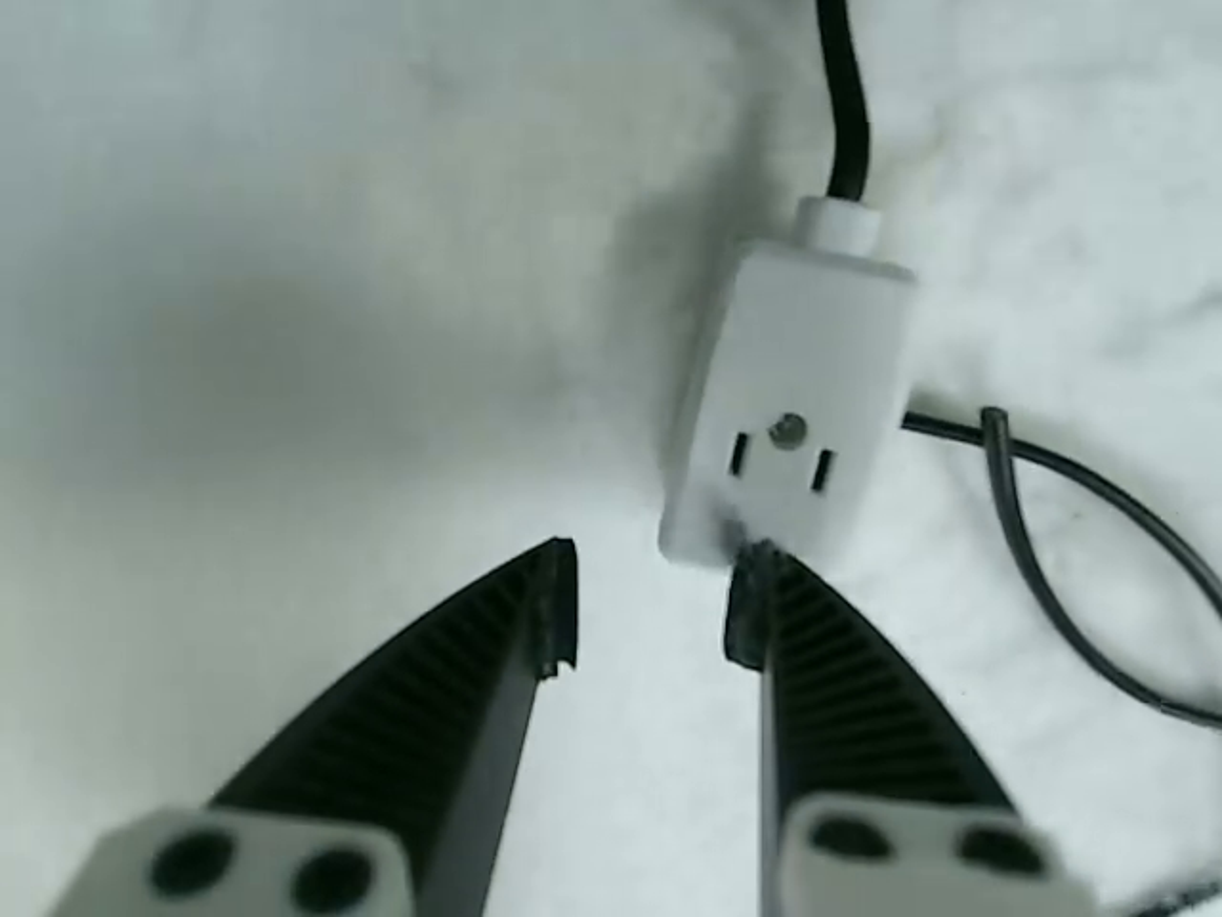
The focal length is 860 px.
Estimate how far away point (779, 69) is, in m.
0.127
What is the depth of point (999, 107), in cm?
13.0
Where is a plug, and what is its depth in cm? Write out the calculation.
Location: (795, 396)
Endpoints: (757, 539), (847, 201)
Apparent span = √((847 - 757)² + (539 - 201)²) = 350 px
Actual span ≈ 5.0 cm
Distance from the camera = focal length × actual span / apparent span = 860 × 5.0 / 350 = 12.3 cm
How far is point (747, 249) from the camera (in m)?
0.120
